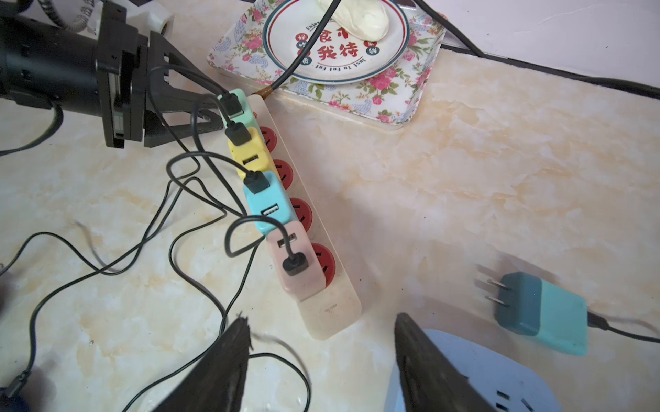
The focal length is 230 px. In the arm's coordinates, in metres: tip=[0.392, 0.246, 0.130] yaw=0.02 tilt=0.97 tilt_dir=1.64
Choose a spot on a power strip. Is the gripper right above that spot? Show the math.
Power strip: at (332, 314)
Going straight down, the gripper lands at: (330, 332)
Gap right in the image ≈ 0.001 m
Gap up in the image ≈ 0.011 m
Image right, in the arm's axes = (cos(yaw), sin(yaw)) = (cos(0.02), sin(0.02)) = (1.000, 0.020)
Image up, in the arm's axes = (-sin(yaw), cos(yaw)) = (-0.020, 1.000)
Move = gap right × image right + gap up × image up = 0.001 × (1.000, 0.020) + 0.011 × (-0.020, 1.000) = (0.001, 0.011) m
Goal = tip + move = (0.392, 0.246) + (0.001, 0.011) = (0.393, 0.257) m
Length of the move = √(0.001² + 0.011²) = 0.011 m
Lined up (within 0.02 m)? 0.011 < 0.02, so yes
